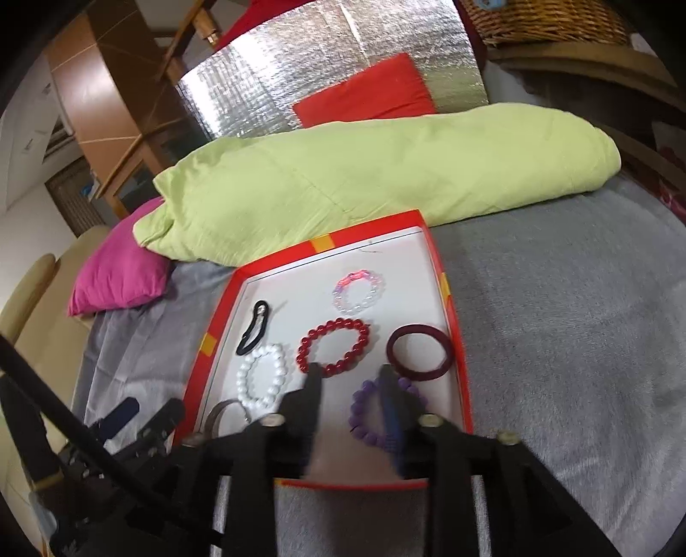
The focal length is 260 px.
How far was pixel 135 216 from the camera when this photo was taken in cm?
53.2

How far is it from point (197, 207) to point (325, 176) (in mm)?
219

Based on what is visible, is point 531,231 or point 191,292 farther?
point 191,292

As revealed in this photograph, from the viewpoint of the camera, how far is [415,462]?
0.068 meters

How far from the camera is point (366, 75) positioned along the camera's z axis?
22.25 inches

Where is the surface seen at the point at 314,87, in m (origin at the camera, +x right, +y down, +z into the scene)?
(-0.105, -0.692, 0.636)

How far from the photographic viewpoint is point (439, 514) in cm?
4.3

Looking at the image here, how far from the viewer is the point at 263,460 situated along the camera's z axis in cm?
6.1

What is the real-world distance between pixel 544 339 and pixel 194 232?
463 millimetres

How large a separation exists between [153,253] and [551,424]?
68.1cm

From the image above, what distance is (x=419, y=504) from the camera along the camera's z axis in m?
0.122

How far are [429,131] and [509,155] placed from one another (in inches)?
4.15

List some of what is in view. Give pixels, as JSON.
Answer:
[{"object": "purple bead bracelet", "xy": [365, 418]}, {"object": "wicker basket", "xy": [544, 22]}]

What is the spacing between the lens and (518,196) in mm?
245

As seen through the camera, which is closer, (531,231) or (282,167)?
(531,231)

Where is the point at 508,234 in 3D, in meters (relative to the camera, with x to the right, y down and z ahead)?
(0.175, -0.074, 0.241)

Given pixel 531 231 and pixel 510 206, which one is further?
pixel 510 206

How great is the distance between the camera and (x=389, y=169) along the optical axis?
284 mm
